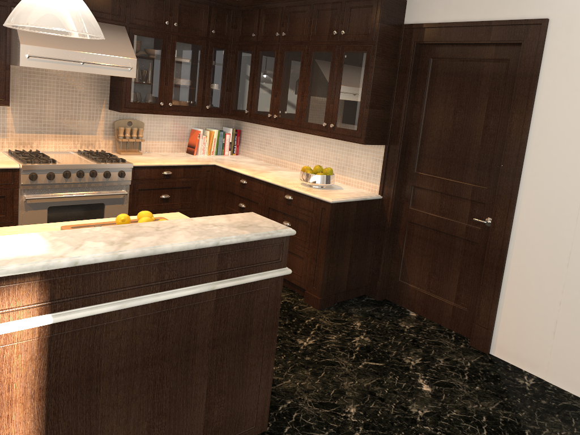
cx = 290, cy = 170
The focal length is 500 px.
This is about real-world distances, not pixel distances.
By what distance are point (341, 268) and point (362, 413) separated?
1473 mm

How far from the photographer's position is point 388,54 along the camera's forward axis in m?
4.02

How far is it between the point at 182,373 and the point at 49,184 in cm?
267

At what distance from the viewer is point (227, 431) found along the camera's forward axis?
2.23 metres

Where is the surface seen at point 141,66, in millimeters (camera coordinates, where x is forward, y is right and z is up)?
(4767, -1417, 988)

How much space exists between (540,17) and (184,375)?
9.94ft

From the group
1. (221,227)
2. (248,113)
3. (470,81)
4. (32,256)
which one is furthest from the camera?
(248,113)

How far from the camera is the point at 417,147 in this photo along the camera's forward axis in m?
4.10

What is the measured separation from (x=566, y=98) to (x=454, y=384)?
1.94 meters

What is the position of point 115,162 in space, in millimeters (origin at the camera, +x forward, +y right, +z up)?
(4465, -1560, 71)

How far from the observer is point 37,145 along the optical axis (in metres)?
4.57

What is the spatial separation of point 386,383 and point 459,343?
2.99 ft

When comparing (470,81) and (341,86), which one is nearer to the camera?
(470,81)

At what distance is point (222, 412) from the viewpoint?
2.19 meters

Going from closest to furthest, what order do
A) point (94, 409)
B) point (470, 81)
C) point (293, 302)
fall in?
point (94, 409) < point (470, 81) < point (293, 302)

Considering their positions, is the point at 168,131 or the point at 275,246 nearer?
the point at 275,246

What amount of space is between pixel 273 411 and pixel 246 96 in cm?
331

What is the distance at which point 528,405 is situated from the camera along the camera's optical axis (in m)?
2.99

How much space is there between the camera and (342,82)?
13.8ft

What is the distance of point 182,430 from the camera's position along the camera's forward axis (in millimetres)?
2063

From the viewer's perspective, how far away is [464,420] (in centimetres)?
278

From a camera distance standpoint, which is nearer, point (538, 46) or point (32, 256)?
point (32, 256)

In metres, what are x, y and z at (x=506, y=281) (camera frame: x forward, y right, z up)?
(3.48, 1.51, -0.77)
